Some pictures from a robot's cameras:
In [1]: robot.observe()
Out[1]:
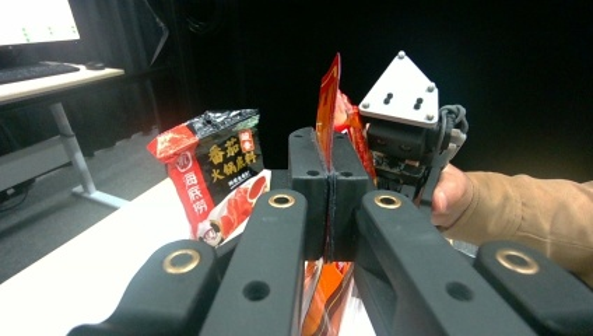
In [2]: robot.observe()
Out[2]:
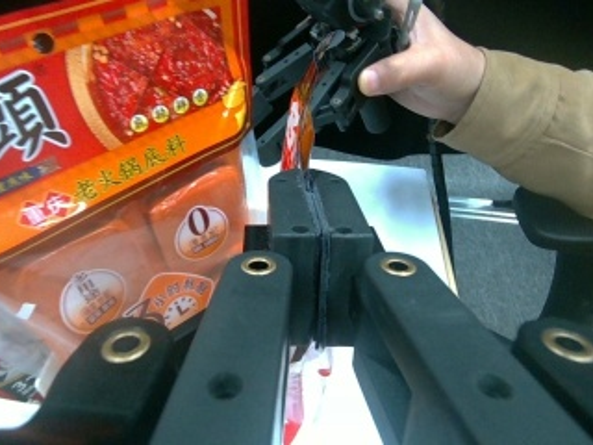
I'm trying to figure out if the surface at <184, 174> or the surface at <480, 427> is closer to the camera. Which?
The surface at <480, 427>
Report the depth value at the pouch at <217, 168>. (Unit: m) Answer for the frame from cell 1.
0.41 metres
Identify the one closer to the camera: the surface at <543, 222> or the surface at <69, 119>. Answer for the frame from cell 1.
The surface at <543, 222>
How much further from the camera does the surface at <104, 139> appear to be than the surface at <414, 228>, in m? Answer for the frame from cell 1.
2.22 metres
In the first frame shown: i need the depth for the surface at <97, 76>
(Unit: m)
1.22 metres
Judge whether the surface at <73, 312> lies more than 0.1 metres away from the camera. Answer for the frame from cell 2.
Yes
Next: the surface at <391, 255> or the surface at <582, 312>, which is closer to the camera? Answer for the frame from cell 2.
The surface at <391, 255>
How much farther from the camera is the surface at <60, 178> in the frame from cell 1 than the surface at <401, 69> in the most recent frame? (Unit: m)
1.73 metres
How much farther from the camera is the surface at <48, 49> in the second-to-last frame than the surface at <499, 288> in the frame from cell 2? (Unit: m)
0.55 metres
